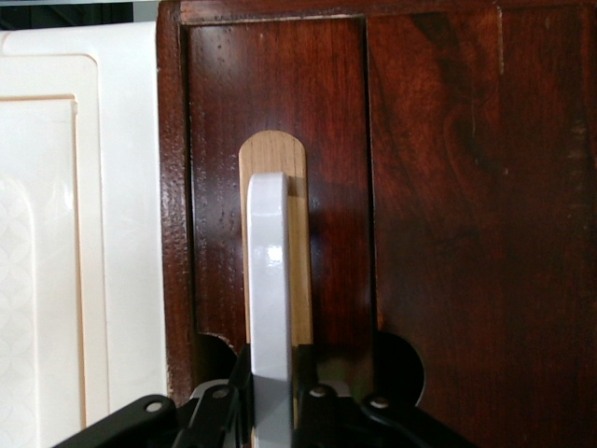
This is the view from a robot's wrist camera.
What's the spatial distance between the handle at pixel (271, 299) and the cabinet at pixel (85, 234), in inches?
4.0 inches

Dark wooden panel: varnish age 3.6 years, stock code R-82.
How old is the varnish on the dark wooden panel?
3.6 years

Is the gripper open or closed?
Mostly closed, around something

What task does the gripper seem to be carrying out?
It seems to be grasping a white handle on dark wooden furniture.

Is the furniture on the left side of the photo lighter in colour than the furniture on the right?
Yes, the furniture on the left is lighter.

